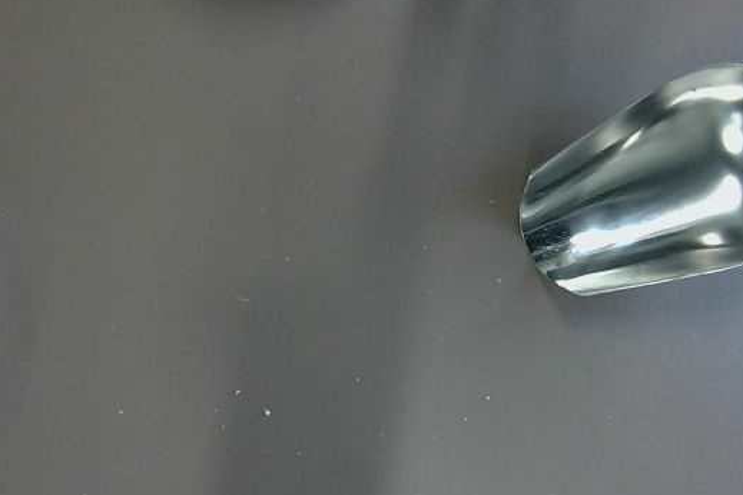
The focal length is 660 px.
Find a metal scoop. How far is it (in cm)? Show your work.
Location: (707, 175)
Edge pixels: (686, 77), (733, 267)
Size in pixels = √((733 - 686)² + (267 - 77)²) = 196 px
Physical size ≈ 9.6 cm
Distance from the camera = focal length × physical size / size in pixels = 660 × 9.6 / 196 = 32.3 cm
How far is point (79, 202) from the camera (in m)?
0.364
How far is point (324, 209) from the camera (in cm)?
35.9
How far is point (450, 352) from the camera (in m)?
0.353
